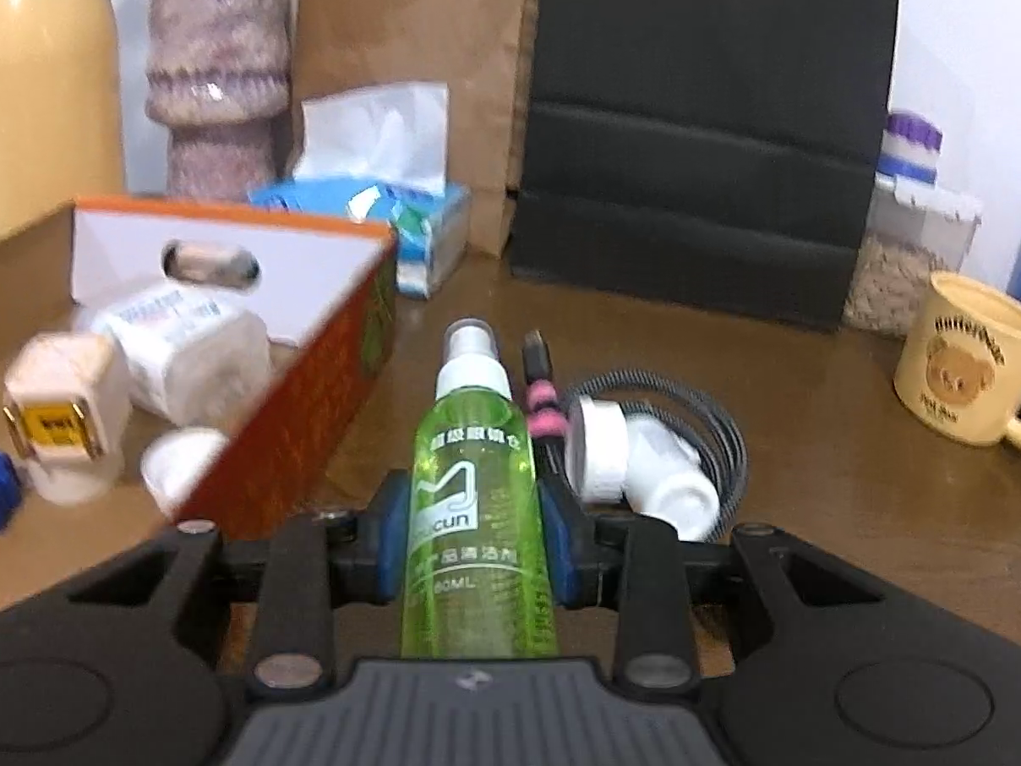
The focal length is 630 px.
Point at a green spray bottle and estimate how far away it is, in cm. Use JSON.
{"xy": [474, 489], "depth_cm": 12.1}
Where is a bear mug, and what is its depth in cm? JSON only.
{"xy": [973, 369], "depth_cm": 28.4}
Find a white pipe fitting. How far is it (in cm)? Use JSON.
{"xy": [643, 463], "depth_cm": 21.7}
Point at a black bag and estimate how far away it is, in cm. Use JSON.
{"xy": [712, 90], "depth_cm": 38.3}
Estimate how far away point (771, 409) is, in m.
0.324
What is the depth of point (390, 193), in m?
0.408
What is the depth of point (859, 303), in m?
0.422
